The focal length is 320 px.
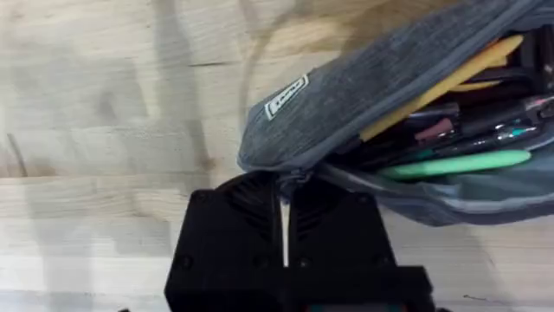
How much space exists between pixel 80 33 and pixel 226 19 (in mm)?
130

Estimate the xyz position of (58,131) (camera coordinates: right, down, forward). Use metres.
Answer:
(-0.210, -0.019, 0.299)

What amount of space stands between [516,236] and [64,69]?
409 millimetres

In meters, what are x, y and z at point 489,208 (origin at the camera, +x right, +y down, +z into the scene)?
(0.128, 0.035, 0.195)

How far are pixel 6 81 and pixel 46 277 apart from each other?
214 mm

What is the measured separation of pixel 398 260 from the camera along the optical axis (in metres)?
0.279

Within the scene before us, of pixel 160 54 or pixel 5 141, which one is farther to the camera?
pixel 5 141

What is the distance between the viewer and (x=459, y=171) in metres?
0.210

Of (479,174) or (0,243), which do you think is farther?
(0,243)

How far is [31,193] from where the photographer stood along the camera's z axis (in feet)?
1.063

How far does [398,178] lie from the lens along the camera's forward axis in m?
0.217

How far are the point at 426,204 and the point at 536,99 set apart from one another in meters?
0.102

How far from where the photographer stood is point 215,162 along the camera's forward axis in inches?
11.08

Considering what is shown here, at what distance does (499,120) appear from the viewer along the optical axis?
0.683 feet

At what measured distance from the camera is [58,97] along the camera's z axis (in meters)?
0.289

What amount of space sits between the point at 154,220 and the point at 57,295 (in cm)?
16.8

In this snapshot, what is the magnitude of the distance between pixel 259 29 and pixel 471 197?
19.0 cm

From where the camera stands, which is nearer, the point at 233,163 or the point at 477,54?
the point at 477,54

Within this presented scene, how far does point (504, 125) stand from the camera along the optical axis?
0.209 m

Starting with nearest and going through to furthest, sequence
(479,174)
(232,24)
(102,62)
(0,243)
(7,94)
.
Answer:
(479,174), (232,24), (102,62), (7,94), (0,243)

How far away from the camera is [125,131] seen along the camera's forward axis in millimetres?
288

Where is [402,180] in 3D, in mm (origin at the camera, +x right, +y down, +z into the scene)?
(84, 20, 217)

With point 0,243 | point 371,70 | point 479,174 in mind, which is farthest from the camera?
point 0,243
